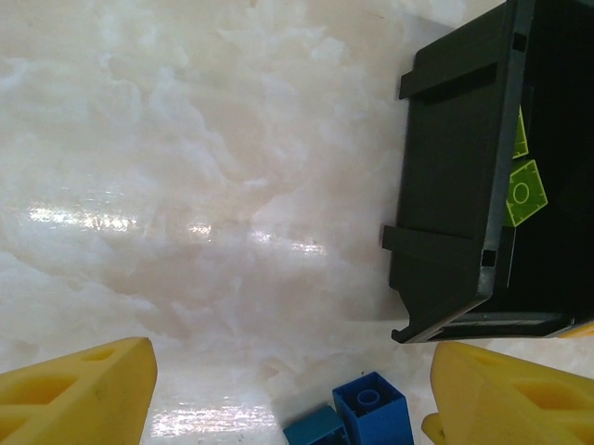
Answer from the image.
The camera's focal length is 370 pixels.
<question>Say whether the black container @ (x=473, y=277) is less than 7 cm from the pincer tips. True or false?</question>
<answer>false</answer>
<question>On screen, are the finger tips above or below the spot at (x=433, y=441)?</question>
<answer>above</answer>
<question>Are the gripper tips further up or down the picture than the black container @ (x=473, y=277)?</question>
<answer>down</answer>
